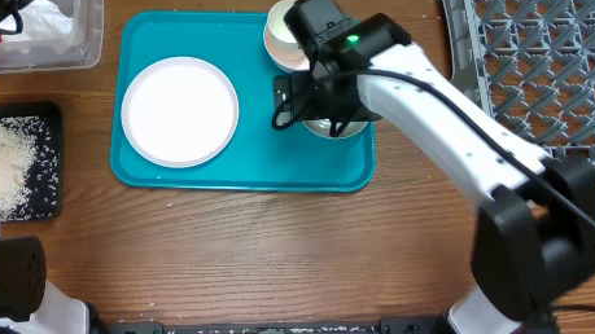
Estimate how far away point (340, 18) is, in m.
0.644
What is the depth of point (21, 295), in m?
0.450
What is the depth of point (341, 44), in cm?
57.8
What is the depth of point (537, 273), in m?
0.437
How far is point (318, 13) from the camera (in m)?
0.645
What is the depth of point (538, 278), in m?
0.438
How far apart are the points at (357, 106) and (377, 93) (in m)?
0.200
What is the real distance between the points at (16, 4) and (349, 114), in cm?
41.2
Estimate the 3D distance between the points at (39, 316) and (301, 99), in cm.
38.8
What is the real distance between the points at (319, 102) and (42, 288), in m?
0.382
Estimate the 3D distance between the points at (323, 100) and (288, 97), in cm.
7.1
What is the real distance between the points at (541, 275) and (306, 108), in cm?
35.7
